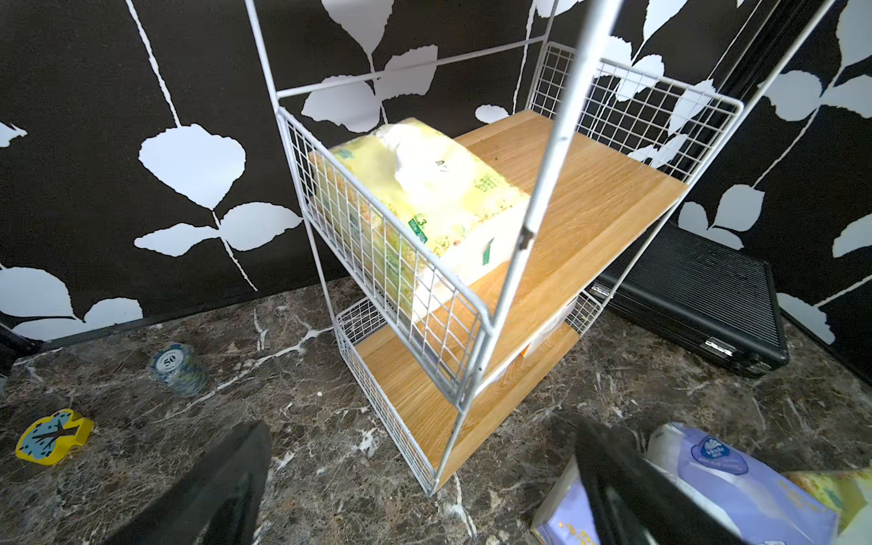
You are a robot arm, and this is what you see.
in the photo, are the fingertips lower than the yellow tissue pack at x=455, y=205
Yes.
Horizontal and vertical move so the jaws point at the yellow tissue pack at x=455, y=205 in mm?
Adjust 16 mm right and 37 mm up.
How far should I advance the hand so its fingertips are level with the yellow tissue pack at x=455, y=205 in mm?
The yellow tissue pack at x=455, y=205 is 108 mm ahead.
